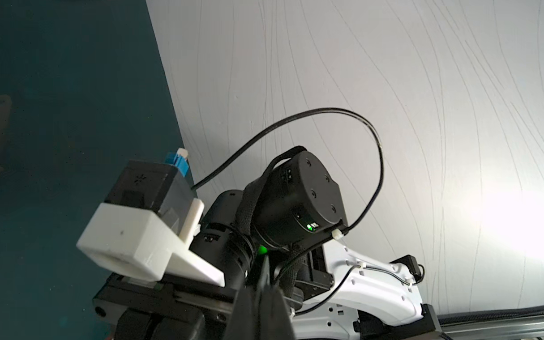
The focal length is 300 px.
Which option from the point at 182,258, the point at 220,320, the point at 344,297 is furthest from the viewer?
the point at 344,297

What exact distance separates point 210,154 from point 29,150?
17.92 inches

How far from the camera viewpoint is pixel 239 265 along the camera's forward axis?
231mm

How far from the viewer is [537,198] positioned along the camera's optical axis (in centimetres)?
67.5

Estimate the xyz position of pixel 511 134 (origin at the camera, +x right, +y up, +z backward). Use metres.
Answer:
(0.518, 0.076, -0.666)

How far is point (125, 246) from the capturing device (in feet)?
0.43

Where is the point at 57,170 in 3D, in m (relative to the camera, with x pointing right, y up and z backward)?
(-0.301, 0.001, -0.415)

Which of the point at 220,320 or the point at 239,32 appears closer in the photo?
the point at 220,320

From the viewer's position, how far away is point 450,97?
26.68 inches

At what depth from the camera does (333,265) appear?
0.33 meters

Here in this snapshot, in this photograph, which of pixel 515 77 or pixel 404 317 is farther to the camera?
pixel 515 77

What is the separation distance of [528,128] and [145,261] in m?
0.81

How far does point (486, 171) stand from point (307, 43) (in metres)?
0.49

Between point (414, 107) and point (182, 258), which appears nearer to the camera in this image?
point (182, 258)

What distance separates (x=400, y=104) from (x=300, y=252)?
1.905 feet

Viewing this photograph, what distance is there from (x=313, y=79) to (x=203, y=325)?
64.2 cm

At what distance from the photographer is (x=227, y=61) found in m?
0.77

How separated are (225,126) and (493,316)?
29.38 inches

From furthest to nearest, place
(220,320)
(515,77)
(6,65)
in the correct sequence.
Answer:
(515,77) → (6,65) → (220,320)

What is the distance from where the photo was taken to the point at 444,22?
656 millimetres

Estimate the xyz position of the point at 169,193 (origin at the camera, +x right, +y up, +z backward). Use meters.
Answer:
(-0.050, -0.010, -0.147)

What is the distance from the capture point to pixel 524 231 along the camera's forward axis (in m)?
0.69

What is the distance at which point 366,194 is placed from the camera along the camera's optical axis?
2.454 feet
